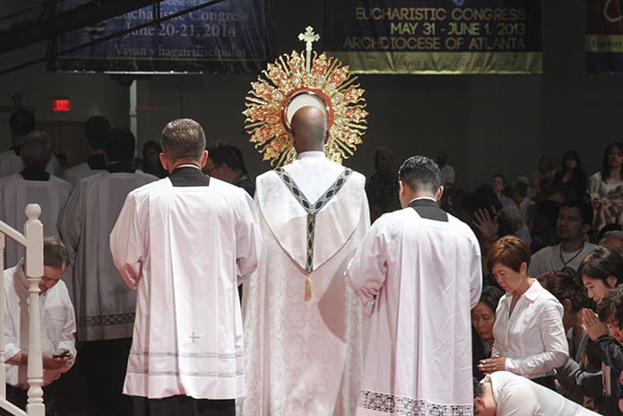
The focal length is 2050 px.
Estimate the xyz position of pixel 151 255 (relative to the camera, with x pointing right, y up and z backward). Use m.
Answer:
(-0.77, -0.22, -9.80)

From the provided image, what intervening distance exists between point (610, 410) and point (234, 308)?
2.03 m

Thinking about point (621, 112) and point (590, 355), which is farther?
point (621, 112)

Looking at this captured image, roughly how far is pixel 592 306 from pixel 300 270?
2.34 meters

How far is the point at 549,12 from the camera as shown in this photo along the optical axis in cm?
2901

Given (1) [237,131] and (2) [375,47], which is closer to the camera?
(2) [375,47]

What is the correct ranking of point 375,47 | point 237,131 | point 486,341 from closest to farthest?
point 486,341 → point 375,47 → point 237,131

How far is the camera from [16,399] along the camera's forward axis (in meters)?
10.9

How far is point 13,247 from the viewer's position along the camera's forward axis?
1406 cm

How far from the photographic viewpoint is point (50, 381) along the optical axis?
11.0 metres

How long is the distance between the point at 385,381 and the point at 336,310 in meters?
0.86

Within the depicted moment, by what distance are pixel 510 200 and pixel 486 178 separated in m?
5.06

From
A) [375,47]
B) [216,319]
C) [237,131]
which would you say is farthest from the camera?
[237,131]

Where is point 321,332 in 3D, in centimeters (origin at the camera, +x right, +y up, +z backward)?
(5, -65, -1078)

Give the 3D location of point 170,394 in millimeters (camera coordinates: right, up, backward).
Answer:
(-665, -879, -9696)

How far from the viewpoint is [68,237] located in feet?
45.4

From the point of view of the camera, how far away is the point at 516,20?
2045 cm

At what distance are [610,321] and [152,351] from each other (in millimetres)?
2162

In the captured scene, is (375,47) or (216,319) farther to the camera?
(375,47)

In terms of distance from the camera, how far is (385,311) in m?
10.2

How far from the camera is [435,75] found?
1154 inches

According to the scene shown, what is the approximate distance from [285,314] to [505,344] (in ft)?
4.20

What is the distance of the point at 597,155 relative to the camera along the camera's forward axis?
93.8 ft
